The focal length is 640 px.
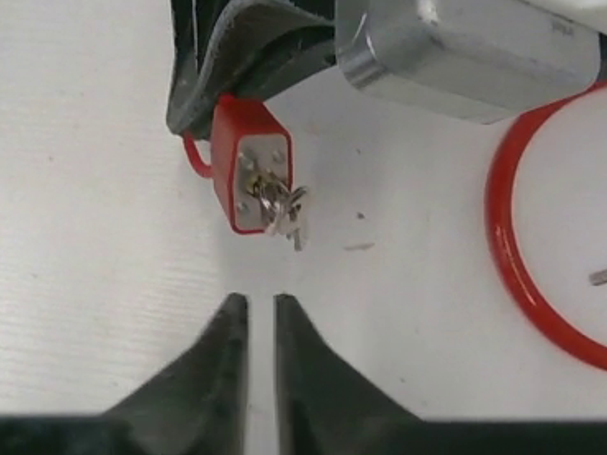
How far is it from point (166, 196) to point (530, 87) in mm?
242

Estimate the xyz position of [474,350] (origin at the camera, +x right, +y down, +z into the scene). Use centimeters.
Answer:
(8.8, 6.4, 33.4)

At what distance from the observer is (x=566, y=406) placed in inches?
13.19

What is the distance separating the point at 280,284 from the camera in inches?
12.82

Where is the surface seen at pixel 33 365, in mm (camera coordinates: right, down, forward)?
(-131, 67, 301)

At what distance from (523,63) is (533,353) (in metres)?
0.27

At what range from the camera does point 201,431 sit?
7.2cm

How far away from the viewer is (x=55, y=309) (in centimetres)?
30.7

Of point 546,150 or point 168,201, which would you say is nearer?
point 168,201

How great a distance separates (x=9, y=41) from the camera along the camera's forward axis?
0.33m

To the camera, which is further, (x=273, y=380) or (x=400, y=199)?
(x=400, y=199)

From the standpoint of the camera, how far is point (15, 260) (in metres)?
0.31

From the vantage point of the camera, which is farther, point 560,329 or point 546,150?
point 546,150

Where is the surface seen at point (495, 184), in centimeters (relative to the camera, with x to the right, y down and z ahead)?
(10.2, -2.3, 34.5)

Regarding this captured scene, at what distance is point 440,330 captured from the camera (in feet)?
1.09

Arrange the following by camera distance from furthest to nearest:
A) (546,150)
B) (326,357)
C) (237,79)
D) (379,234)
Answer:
(546,150) → (379,234) → (237,79) → (326,357)

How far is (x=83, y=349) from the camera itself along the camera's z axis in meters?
0.31

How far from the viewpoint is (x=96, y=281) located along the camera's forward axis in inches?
12.31

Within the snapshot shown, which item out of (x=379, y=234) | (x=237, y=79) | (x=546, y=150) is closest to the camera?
(x=237, y=79)

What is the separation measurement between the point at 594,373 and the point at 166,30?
29.1 centimetres

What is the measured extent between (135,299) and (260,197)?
0.498 ft

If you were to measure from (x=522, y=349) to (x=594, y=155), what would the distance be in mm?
118

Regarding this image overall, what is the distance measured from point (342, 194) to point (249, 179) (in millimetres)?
157
